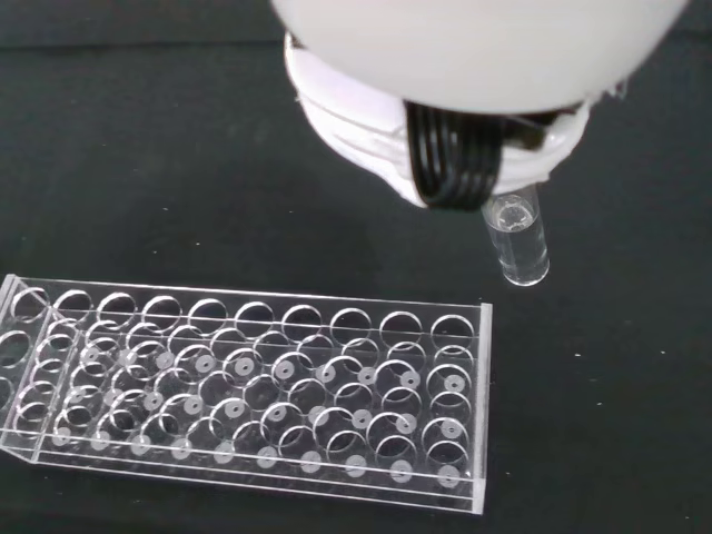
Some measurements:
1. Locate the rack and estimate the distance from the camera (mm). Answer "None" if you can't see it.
<251, 394>, 384 mm
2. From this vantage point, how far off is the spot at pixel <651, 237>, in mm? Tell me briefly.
The estimated depth of the spot at pixel <651, 237> from the camera is 406 mm.
